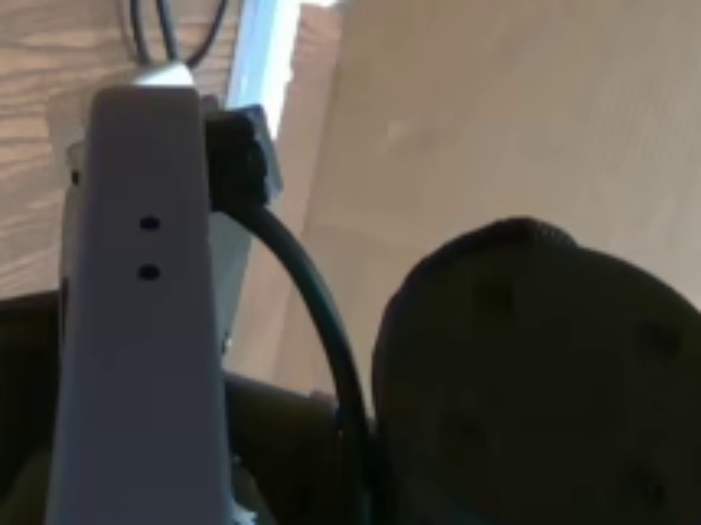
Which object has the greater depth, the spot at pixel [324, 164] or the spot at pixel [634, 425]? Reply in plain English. Measured from the camera, the farther of the spot at pixel [324, 164] and the spot at pixel [634, 425] is the spot at pixel [324, 164].
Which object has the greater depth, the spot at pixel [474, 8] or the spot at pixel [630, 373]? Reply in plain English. Measured from the camera, the farther of the spot at pixel [474, 8] and the spot at pixel [630, 373] is the spot at pixel [474, 8].
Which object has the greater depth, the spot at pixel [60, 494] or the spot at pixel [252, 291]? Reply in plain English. Measured from the camera, the farther of the spot at pixel [60, 494] and the spot at pixel [252, 291] is the spot at pixel [252, 291].
